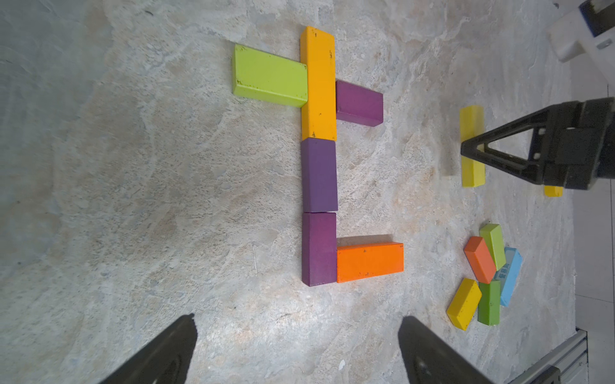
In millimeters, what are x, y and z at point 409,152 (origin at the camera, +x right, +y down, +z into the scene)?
(132, -55, 255)

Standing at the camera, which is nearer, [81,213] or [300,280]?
[81,213]

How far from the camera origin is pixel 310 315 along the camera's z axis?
0.193 meters

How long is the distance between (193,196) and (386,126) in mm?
207

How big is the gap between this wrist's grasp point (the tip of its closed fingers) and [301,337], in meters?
0.112

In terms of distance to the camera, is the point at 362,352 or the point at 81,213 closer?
the point at 81,213

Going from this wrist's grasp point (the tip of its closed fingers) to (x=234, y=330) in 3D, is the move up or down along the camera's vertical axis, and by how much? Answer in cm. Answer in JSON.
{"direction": "down", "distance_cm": 4.2}

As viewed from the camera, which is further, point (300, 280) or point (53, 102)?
point (300, 280)

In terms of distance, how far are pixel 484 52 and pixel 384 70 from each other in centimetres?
23.4

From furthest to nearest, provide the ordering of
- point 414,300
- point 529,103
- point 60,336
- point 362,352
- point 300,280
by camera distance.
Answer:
point 529,103, point 414,300, point 362,352, point 300,280, point 60,336

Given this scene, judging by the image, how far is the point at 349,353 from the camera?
0.212 metres

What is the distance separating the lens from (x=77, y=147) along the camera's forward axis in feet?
0.416

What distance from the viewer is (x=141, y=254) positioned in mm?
140

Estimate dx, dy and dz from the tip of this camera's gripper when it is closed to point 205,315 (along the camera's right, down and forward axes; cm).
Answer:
(-6.7, 2.6, 6.0)

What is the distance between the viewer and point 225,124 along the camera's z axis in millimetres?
164

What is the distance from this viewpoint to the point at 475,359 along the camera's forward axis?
0.312 meters

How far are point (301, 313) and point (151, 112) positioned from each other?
7.27 inches

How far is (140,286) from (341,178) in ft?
0.581

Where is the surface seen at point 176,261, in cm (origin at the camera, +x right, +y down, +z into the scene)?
(-8.4, 3.8, 14.8)

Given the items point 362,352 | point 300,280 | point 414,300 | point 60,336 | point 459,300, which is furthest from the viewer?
point 459,300

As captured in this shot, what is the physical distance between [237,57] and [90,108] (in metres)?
0.097

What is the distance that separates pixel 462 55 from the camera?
310mm

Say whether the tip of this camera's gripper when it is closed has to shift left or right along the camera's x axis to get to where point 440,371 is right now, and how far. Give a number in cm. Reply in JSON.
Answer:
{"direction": "right", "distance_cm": 4.3}

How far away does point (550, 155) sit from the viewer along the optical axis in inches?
7.87

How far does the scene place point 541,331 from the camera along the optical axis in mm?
418

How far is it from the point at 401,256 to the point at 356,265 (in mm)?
62

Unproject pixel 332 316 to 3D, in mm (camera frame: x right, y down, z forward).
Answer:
(32, 103, 204)
